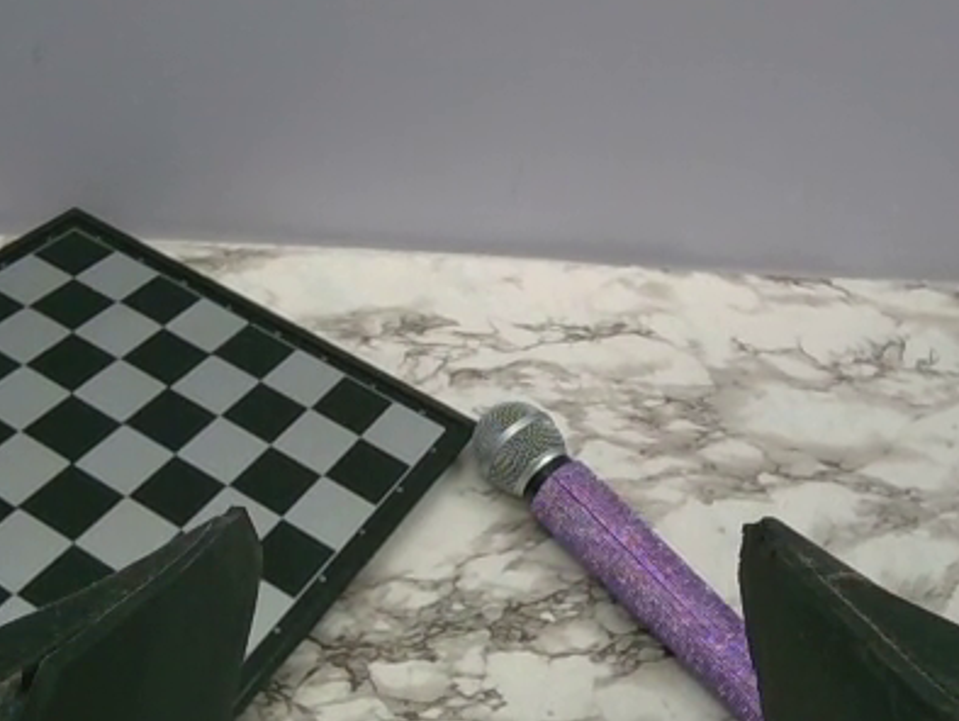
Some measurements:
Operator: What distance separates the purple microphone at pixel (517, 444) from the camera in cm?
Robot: 53.7 centimeters.
